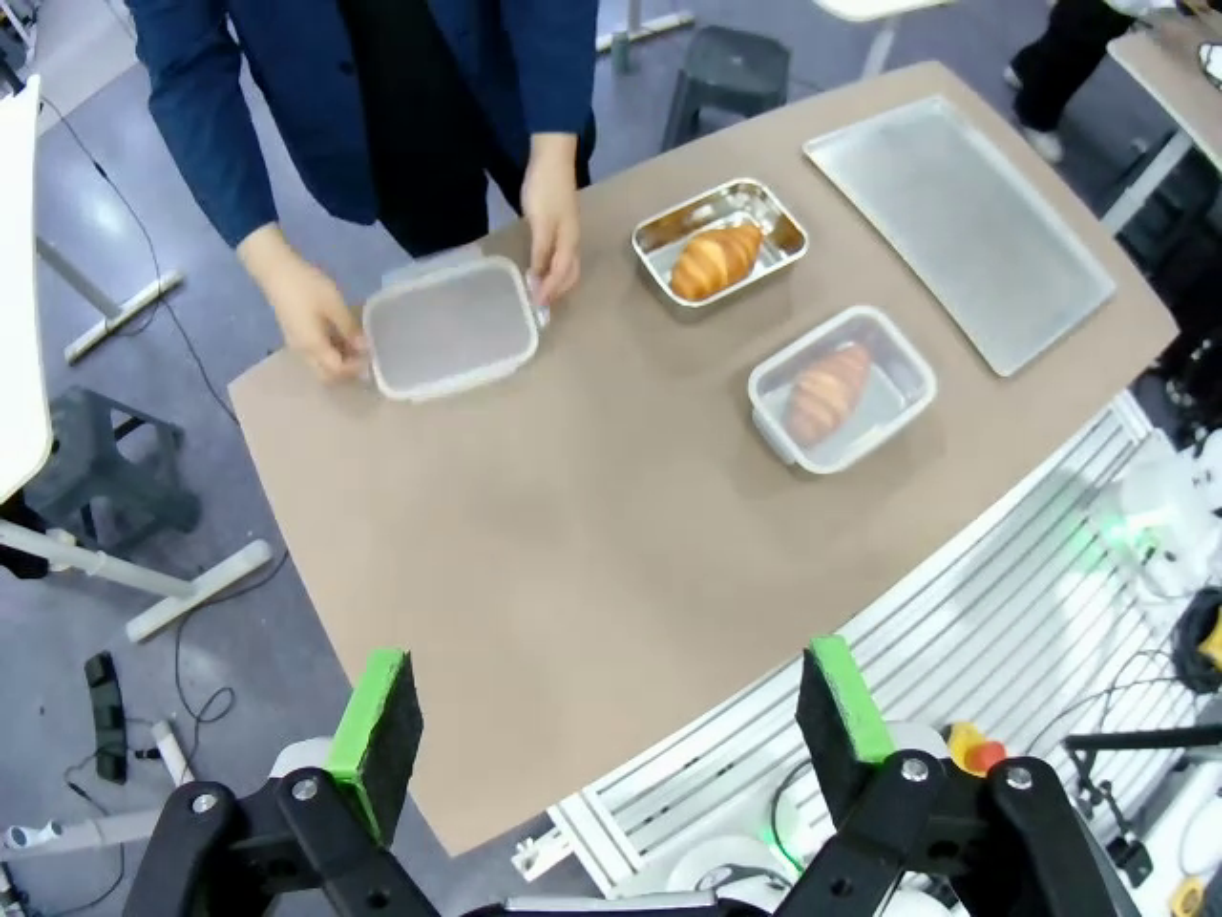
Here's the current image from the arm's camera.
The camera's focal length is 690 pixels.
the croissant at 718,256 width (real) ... 66 millimeters
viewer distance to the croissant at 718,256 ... 741 millimeters
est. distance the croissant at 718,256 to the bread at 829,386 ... 190 millimeters
